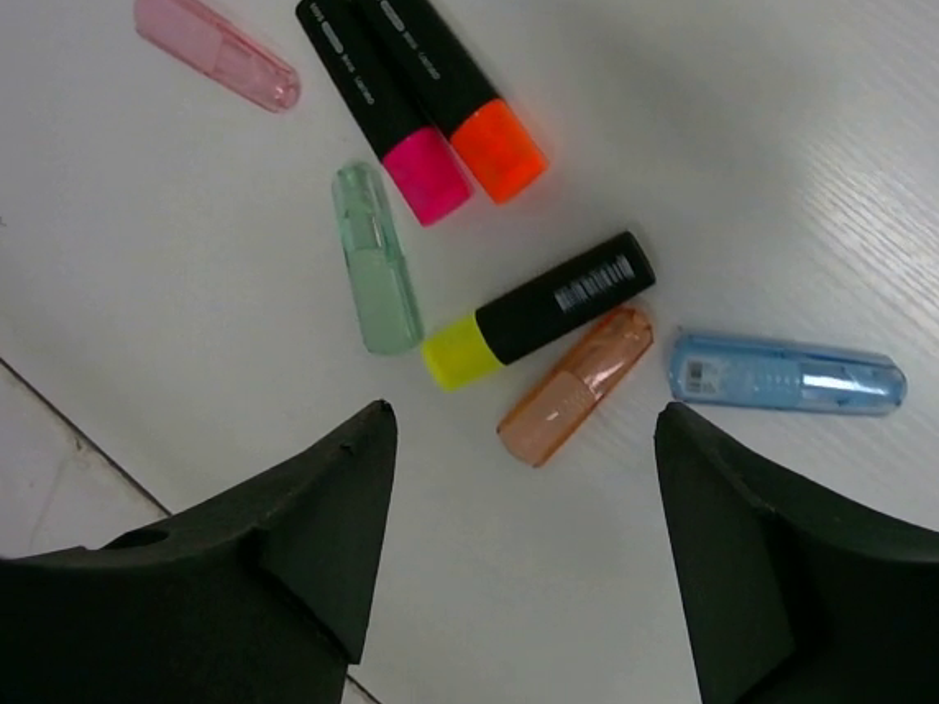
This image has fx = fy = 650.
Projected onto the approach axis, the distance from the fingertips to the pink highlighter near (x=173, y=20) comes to 21 centimeters.
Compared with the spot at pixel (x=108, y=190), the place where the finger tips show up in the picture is lower.
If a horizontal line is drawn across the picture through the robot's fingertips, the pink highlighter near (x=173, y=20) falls above it.
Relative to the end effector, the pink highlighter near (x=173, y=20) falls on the left.
